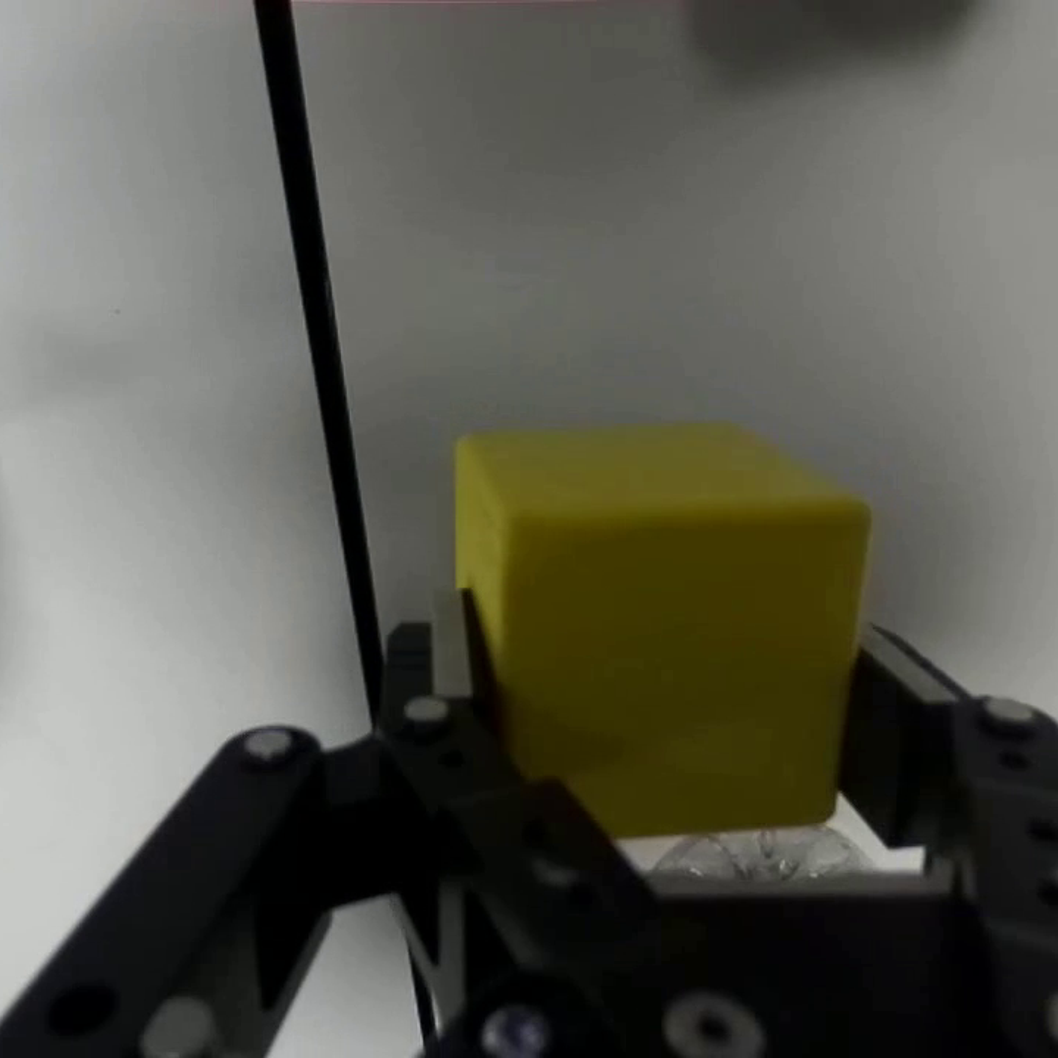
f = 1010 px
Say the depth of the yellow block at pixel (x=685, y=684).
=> Roughly 14.2 centimetres from the viewpoint.
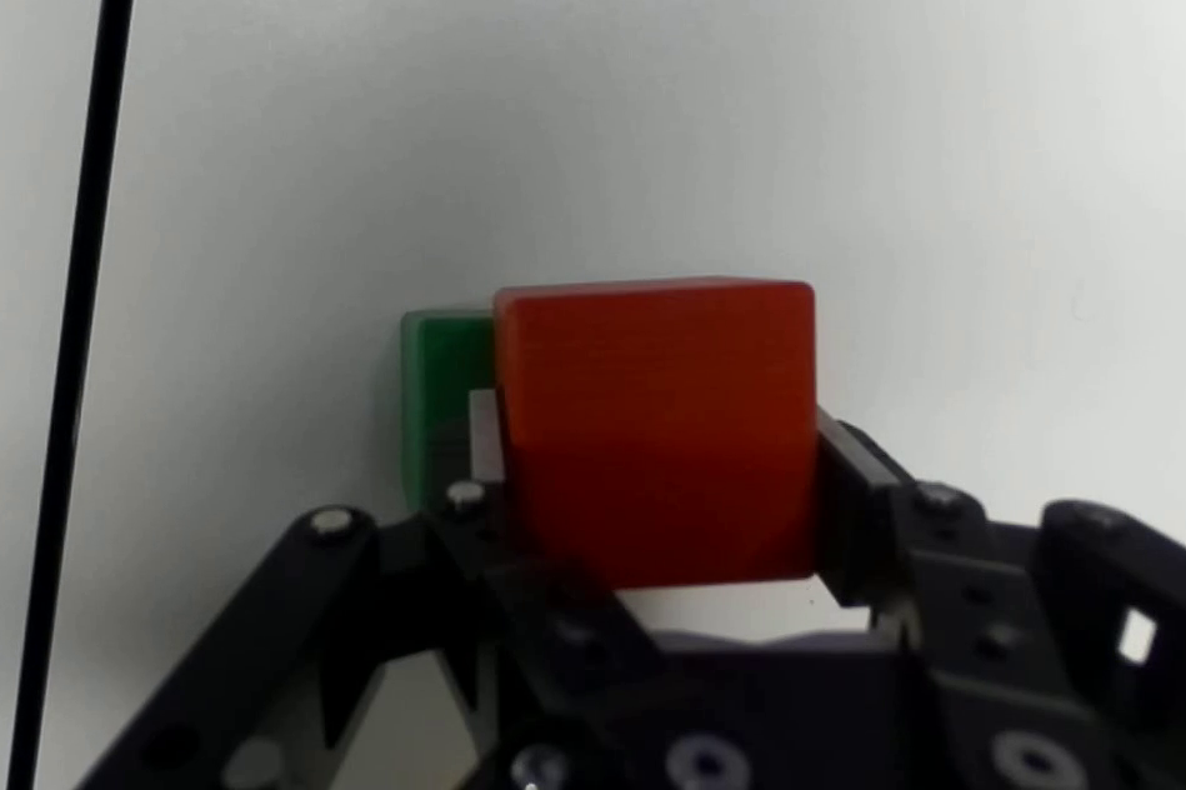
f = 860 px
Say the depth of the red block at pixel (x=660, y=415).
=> Roughly 14.4 centimetres from the viewpoint.
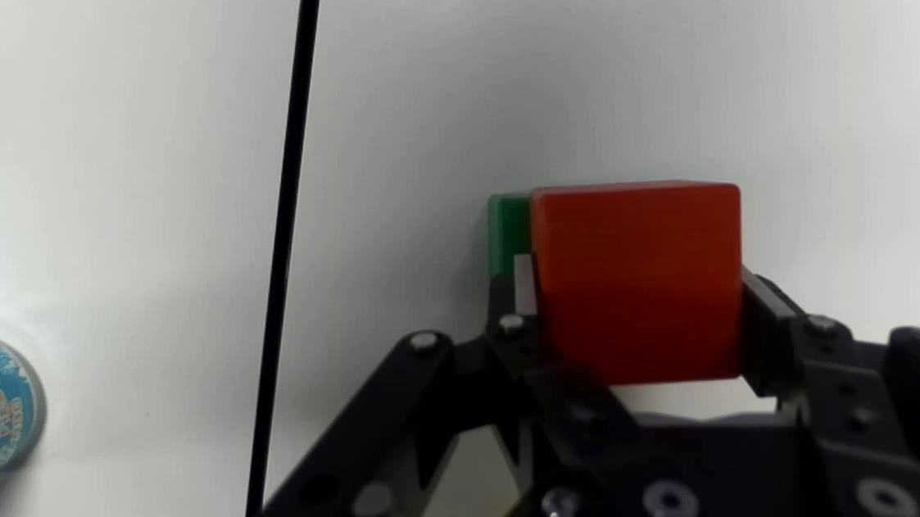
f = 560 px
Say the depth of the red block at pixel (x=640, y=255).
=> Roughly 14.3 centimetres from the viewpoint.
